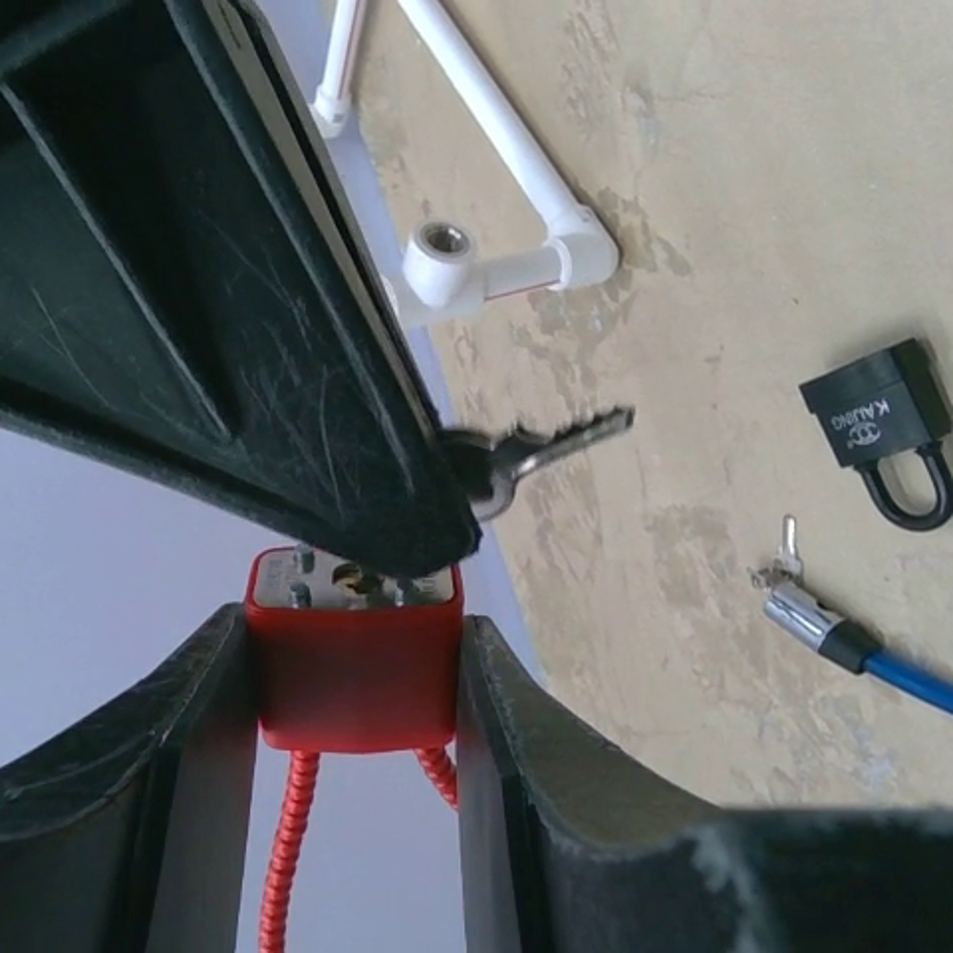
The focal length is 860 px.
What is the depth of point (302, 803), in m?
0.156
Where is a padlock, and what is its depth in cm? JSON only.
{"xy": [874, 402], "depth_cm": 39.5}
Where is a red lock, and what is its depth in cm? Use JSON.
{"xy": [354, 630], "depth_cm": 12.5}
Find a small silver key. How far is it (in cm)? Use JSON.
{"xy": [501, 461], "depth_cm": 11.8}
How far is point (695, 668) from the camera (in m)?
0.598
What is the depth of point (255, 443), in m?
0.114
